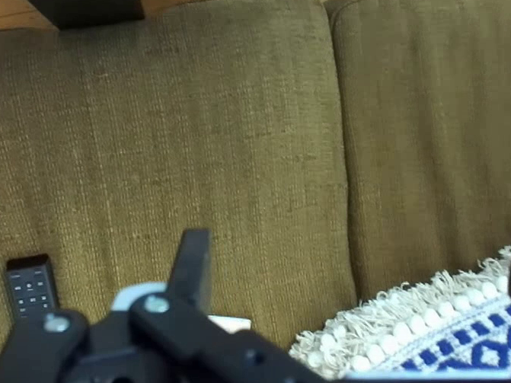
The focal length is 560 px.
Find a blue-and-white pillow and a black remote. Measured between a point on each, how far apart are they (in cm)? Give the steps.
Blue-and-white pillow: at (446, 323), depth ≈ 62.1 cm
Black remote: at (30, 279), depth ≈ 61.7 cm
Offset across the image ≈ 46.4 cm
Depth offset = 62.1 - 61.7 = 0.4 cm
Distance = √(offset across the image² + depth offset²) = √(46.4² + 0.4²) = 46.4 cm
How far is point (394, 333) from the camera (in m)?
0.62
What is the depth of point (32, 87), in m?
0.60
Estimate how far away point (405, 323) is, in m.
0.63
